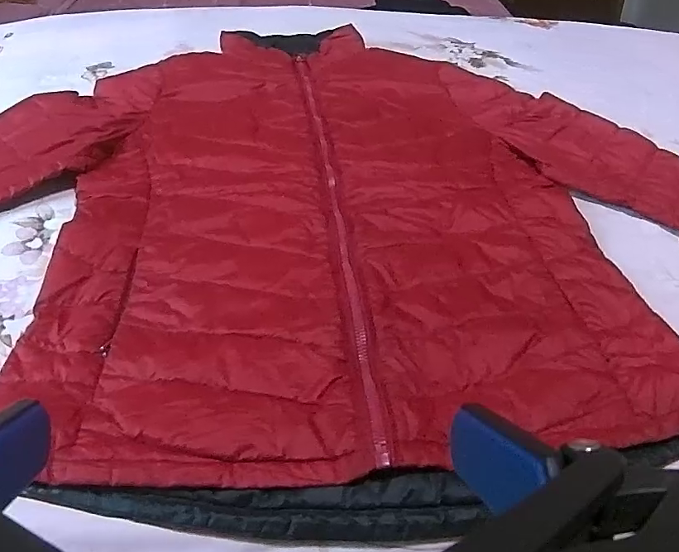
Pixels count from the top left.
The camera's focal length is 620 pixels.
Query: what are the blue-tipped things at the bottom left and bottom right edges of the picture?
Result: the gripper's fingers
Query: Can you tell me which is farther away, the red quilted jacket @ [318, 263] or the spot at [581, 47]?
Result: The spot at [581, 47].
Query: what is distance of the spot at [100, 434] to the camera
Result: Approx. 30.8 cm.
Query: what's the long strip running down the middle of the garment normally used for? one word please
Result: fastening
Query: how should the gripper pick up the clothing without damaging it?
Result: pinch the hem gently, avoid snagging the fabric
